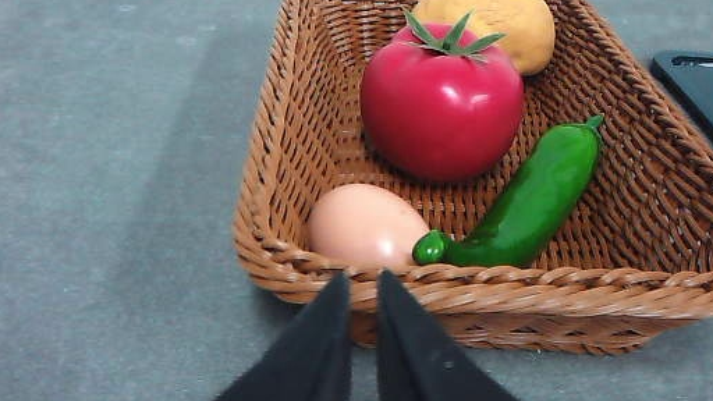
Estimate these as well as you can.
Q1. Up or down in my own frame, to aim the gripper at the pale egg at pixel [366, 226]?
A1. To aim directly at the pale egg at pixel [366, 226], the end effector must shift, in its own frame, down.

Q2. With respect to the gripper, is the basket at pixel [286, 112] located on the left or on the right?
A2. Left, as far as I can tell.

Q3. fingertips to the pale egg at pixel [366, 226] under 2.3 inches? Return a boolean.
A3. false

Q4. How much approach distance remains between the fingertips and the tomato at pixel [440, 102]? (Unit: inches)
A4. About 6.8 inches, forward only.

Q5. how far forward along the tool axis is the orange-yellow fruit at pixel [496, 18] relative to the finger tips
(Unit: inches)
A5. Roughly 10.8 inches.

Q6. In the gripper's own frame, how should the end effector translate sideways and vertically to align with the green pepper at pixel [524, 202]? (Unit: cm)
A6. It's 6.9 centimetres right and 5.3 centimetres down in the gripper's frame.

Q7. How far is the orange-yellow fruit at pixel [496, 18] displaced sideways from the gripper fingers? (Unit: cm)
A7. It's 7.8 centimetres right.

